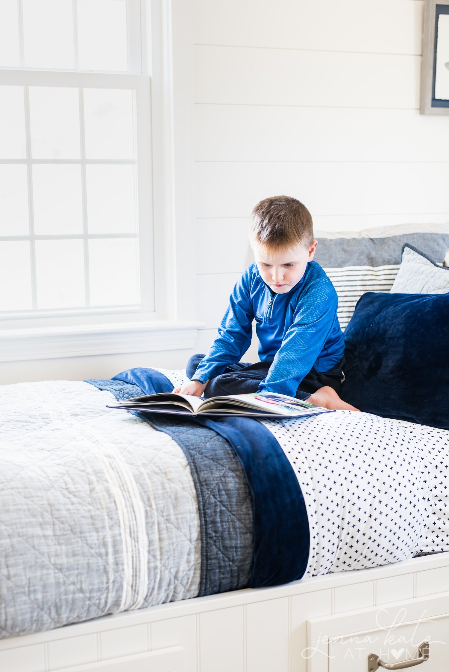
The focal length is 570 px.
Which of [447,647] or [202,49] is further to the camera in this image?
[202,49]

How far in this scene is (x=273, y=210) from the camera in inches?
58.5

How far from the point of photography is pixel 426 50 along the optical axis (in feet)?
7.42

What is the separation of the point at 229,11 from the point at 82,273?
110 centimetres

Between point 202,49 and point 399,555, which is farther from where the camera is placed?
point 202,49

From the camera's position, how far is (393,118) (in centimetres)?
230

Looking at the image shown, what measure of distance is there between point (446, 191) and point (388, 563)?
178 cm

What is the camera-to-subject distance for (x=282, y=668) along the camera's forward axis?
1.04m

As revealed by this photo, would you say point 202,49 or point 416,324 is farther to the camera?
point 202,49

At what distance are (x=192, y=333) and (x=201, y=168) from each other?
24.2 inches

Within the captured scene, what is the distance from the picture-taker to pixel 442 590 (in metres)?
1.17

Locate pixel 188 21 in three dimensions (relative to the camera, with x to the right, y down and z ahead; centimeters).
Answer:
(-13, -111, 201)

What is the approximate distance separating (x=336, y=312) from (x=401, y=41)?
1.33 meters

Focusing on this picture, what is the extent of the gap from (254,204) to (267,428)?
1.28 meters

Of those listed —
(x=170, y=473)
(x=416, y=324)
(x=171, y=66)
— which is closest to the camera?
(x=170, y=473)

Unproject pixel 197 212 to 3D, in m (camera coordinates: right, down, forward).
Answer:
(-0.10, -0.47, 2.14)

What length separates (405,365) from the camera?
1422 millimetres

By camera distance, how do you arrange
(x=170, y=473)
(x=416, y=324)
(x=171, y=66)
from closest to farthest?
1. (x=170, y=473)
2. (x=416, y=324)
3. (x=171, y=66)

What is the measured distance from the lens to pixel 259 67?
2131 mm

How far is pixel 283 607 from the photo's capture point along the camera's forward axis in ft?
3.37

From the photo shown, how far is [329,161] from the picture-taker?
7.41ft

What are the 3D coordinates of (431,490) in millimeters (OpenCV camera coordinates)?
(427, 319, 1176)

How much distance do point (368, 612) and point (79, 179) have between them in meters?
1.72
